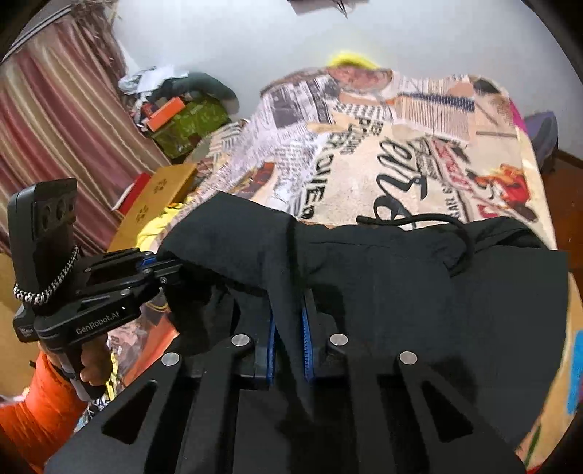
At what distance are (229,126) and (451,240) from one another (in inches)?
41.13

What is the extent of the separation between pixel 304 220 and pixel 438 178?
19.9 centimetres

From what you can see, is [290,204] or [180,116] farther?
[180,116]

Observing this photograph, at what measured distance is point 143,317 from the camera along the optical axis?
40.4 cm

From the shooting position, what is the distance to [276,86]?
53.1cm

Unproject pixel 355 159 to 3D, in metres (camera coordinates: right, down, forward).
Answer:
(0.102, -0.121, 0.298)

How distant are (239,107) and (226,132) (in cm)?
73.5

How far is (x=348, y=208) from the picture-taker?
0.272 m

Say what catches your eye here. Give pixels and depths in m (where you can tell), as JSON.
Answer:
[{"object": "plain white wall", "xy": [226, 37]}, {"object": "printed newspaper-pattern cover", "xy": [401, 153], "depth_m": 0.281}]

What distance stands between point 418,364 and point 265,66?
1.582m

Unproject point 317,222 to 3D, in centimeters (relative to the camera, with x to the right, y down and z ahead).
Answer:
(4.4, -2.8, 29.9)

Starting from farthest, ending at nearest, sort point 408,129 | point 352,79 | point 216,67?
point 216,67 → point 352,79 → point 408,129

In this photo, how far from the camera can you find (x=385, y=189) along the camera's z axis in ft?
0.810

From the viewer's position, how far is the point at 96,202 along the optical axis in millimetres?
1124

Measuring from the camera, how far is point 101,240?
1.197 metres

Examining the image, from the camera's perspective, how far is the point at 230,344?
74 millimetres

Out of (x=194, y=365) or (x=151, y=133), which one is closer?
(x=194, y=365)

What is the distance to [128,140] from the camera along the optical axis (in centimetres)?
124.5
